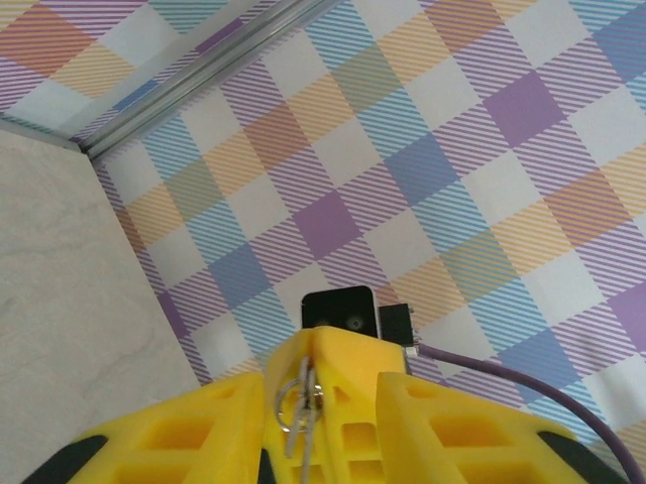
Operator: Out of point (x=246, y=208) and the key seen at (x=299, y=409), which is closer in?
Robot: the key seen at (x=299, y=409)
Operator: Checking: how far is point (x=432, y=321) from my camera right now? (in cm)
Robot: 63.0 centimetres
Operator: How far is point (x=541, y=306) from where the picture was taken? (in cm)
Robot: 60.3 centimetres
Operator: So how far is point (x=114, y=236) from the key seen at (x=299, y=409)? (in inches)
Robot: 24.1 inches
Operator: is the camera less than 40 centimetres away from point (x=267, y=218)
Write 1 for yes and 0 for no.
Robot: 0
